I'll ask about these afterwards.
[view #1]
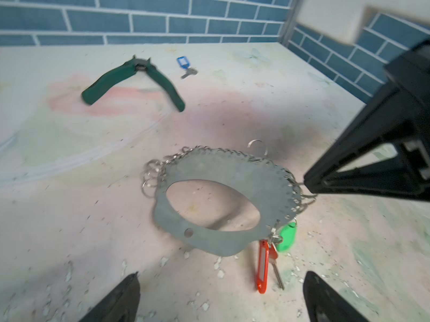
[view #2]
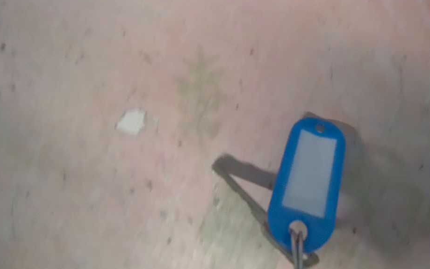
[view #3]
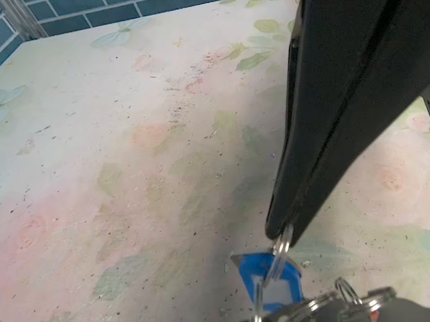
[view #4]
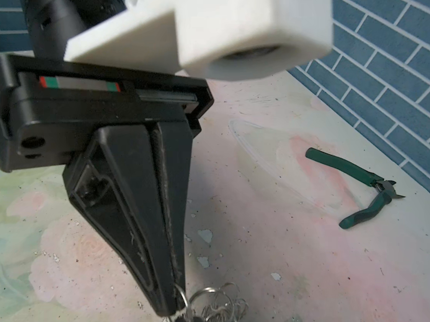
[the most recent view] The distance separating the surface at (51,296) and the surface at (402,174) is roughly 63.1 cm.
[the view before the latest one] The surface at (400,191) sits 26.1 cm from the camera.
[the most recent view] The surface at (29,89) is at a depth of 8.4 cm.
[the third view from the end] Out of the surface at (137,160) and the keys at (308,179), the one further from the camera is the surface at (137,160).
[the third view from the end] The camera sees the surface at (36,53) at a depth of 15.5 cm.
